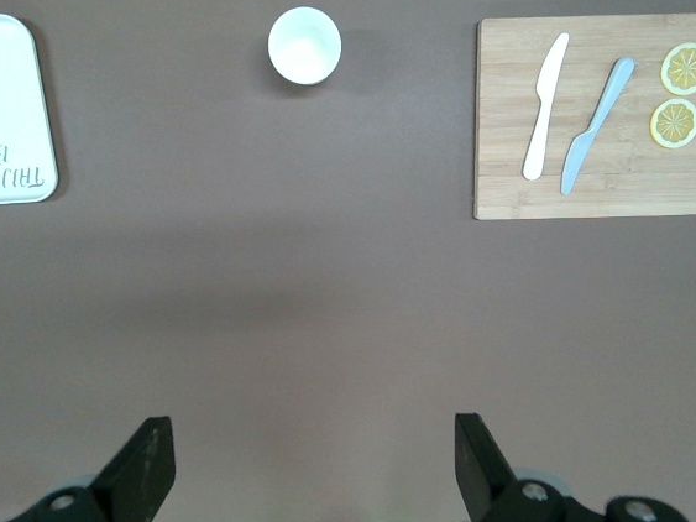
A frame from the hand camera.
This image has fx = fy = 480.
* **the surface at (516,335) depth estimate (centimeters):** 65
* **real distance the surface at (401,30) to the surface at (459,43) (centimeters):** 7
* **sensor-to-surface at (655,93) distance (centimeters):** 58
